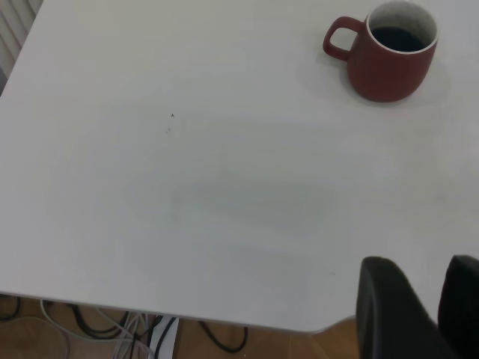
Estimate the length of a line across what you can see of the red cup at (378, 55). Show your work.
True size ≈ 10.5 cm
Edge pixels: (347, 65), (437, 37)
Size in pixels = √((437 - 347)² + (65 - 37)²) = 94 px
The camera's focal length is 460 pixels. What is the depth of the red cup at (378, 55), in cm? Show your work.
Depth = focal length · true size / size in pixels = 460 · 10.5 / 94 = 51.4 cm
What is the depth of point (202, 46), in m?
0.611
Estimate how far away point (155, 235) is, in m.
0.505
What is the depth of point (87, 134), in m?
0.557
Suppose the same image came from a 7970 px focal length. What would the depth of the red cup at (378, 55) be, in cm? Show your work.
Depth = focal length · true size / size in pixels = 7970 · 10.5 / 94 = 890.3 cm
